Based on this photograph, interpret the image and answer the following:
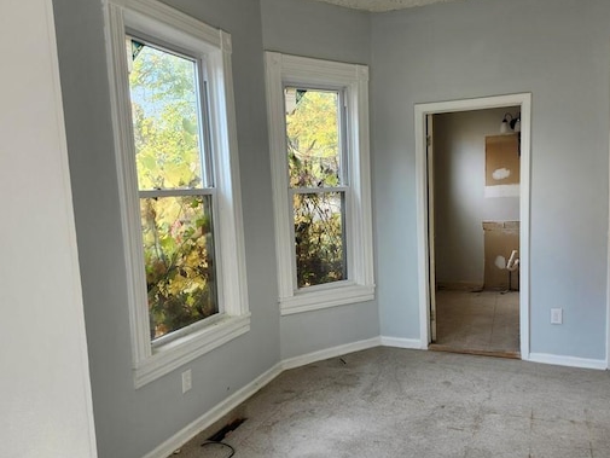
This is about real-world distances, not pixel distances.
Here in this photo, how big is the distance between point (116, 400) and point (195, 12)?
2.09 m

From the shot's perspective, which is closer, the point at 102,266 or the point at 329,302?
the point at 102,266

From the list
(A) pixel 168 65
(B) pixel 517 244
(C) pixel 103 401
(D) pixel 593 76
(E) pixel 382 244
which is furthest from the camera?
(B) pixel 517 244

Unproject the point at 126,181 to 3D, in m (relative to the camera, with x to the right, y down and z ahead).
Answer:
(-0.83, -0.22, 2.25)

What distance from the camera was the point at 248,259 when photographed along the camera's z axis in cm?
319

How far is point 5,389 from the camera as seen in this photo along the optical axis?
0.87 m

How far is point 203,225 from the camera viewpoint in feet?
9.58

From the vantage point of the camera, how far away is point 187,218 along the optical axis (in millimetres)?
2783

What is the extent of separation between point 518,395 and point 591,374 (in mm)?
714

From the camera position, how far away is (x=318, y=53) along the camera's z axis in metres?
3.58

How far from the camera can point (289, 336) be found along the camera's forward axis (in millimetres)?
3605

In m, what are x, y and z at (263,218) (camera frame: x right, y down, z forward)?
(-0.29, -0.07, 3.35)

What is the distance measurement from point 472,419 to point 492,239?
3.77 metres

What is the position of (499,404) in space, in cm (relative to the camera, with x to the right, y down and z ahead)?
(121, 109, 283)

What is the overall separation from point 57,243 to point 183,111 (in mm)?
1944

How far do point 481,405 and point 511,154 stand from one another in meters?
3.84

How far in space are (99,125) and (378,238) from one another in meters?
2.41

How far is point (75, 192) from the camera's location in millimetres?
1988

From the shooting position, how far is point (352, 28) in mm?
3727

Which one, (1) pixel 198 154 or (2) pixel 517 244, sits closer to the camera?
(1) pixel 198 154

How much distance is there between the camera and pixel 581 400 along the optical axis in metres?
2.81

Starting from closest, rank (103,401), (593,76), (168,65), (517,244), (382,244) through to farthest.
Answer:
(103,401)
(168,65)
(593,76)
(382,244)
(517,244)
